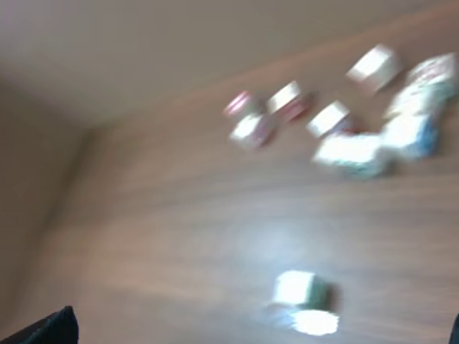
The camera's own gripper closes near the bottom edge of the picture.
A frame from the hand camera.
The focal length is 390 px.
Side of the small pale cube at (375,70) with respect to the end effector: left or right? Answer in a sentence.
It's right for the small pale cube at (375,70).
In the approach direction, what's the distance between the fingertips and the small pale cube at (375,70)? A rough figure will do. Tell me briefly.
Looks like 37 cm.
